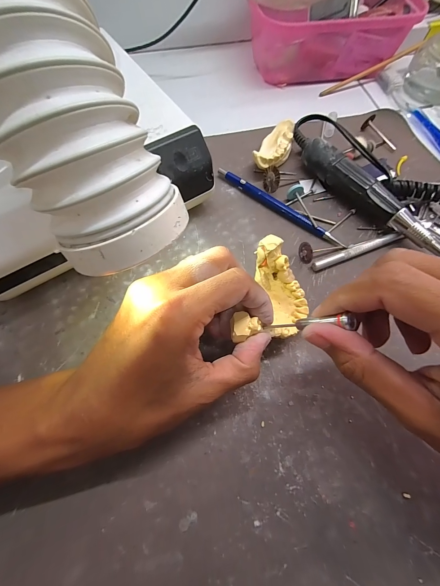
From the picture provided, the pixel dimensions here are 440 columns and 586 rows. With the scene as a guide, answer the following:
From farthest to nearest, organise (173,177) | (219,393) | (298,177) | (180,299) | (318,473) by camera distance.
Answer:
1. (298,177)
2. (173,177)
3. (318,473)
4. (219,393)
5. (180,299)

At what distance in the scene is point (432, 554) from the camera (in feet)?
0.491

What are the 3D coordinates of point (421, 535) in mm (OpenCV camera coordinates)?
(122, 147, 153)

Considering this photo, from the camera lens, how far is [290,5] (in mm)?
294

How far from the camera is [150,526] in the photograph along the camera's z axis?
0.152m

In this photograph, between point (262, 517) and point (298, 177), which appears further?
point (298, 177)

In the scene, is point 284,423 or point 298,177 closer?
point 284,423

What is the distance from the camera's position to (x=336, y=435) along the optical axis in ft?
0.567

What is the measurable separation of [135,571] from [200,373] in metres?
0.121

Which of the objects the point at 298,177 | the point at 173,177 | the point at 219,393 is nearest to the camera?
the point at 219,393

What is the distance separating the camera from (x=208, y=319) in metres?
0.125

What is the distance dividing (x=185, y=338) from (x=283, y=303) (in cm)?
10.0

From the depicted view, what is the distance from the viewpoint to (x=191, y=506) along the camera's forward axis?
157mm

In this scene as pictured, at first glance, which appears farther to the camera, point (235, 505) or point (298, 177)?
point (298, 177)

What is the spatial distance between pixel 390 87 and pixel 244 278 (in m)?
0.367

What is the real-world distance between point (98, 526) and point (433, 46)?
54.5 cm

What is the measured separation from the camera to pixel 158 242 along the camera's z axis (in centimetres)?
10.9

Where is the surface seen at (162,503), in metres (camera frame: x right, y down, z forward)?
(-0.036, 0.130, 0.157)

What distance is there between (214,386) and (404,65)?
0.450m

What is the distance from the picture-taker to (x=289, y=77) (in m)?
0.322

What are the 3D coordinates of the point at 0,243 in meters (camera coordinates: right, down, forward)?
(-0.142, -0.032, 0.165)

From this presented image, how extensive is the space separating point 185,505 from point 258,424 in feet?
0.215

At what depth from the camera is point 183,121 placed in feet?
0.635
